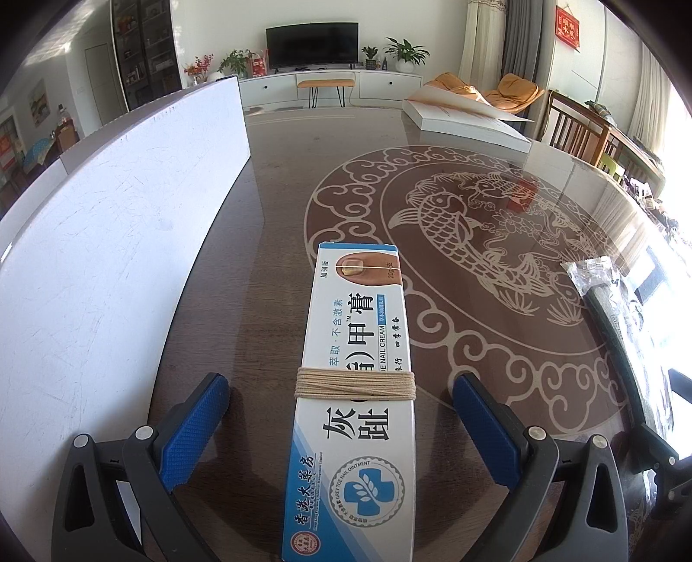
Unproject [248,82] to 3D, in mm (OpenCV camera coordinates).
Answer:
(-884, -2123, 1840)

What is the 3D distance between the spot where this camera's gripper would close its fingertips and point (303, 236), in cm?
9.3

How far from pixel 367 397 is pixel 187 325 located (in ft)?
0.37

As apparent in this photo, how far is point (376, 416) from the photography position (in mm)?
75

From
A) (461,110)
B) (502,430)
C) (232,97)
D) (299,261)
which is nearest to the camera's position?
(502,430)

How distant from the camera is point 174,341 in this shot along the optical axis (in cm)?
12.9

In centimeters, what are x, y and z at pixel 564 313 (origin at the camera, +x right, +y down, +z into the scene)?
(15.8, 0.9, 13.7)

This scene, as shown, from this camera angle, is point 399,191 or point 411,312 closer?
point 411,312

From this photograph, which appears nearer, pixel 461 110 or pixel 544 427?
pixel 544 427

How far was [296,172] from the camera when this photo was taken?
0.767 ft

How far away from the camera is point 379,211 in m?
0.19

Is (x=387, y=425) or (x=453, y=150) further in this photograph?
(x=453, y=150)

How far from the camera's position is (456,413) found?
0.11 m

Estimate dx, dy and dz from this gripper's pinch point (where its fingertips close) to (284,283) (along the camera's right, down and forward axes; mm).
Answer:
(-31, -44, 22)

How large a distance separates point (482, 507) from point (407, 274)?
0.441ft

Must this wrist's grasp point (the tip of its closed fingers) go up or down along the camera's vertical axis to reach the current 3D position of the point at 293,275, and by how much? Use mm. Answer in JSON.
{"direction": "up", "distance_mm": 49}

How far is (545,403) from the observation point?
0.10 m

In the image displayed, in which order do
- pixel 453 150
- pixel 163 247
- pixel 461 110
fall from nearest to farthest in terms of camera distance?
pixel 163 247, pixel 453 150, pixel 461 110

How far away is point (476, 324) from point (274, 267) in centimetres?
12.4

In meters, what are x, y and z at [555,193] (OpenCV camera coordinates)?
(0.282, -0.139, 0.242)

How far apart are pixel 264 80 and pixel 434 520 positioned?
2.94 meters

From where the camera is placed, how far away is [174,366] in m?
0.12

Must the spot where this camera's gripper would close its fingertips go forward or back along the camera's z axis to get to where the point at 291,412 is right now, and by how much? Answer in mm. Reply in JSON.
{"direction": "back", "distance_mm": 21}

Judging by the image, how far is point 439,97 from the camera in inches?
12.93

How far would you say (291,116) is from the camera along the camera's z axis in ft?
1.21

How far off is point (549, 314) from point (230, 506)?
0.21 m

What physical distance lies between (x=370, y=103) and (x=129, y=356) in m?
2.84
